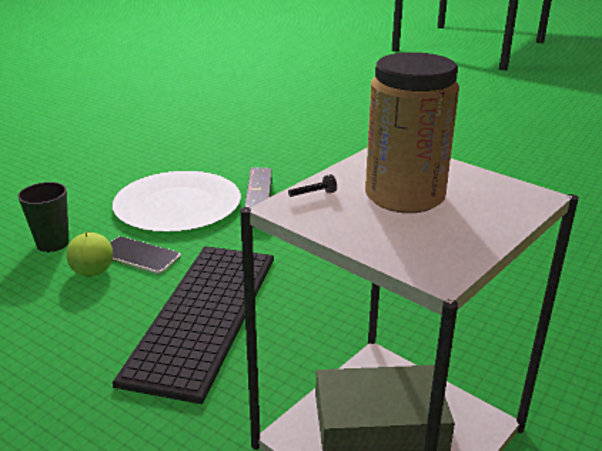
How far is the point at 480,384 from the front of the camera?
3.068ft

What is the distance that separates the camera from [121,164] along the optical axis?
1.540m

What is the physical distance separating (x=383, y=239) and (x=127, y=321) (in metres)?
0.564

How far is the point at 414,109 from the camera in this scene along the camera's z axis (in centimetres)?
60.5

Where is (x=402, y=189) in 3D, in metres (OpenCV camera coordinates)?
(0.097, -0.035, 0.646)

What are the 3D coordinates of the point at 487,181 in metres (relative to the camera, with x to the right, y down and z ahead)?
(0.199, -0.047, 0.725)

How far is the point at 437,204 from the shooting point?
666 millimetres

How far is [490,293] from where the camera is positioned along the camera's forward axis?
1.118 metres

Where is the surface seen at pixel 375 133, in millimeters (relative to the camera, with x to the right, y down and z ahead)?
(71, -87, 639)

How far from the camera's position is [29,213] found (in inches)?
46.11

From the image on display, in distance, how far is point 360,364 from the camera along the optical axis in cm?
94.6

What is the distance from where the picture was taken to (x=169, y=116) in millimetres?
1802

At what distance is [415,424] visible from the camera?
2.591ft
